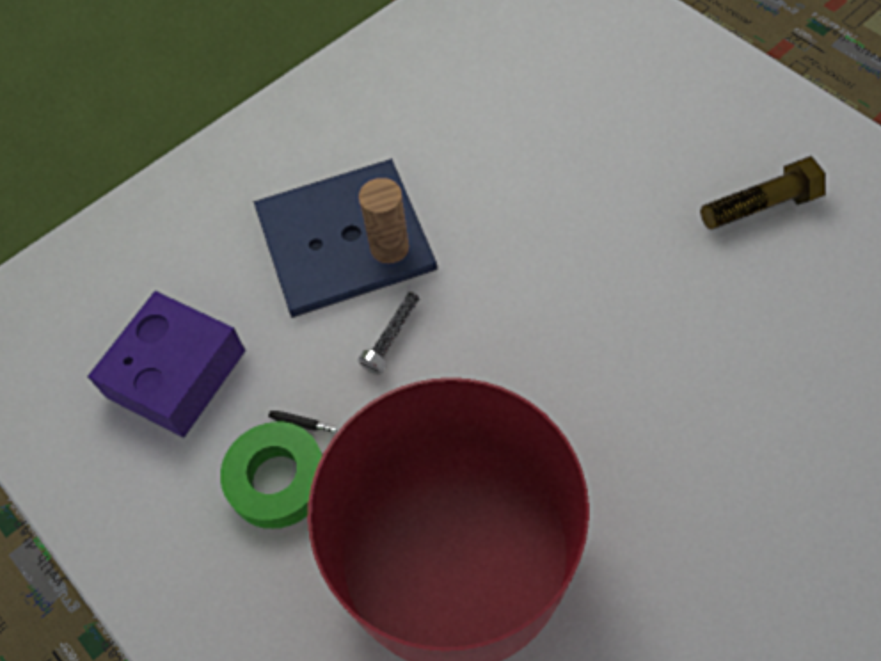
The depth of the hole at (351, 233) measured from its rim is 0.3 inches.
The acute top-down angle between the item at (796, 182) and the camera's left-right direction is 22 degrees.
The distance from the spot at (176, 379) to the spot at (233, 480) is 3.1 inches.
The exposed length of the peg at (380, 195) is 2.4 inches.
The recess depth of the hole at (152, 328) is 0.2 inches.
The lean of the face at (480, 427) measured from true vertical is 3 degrees.
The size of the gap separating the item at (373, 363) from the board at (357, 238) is 0.7 inches.
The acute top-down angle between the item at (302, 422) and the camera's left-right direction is 16 degrees.
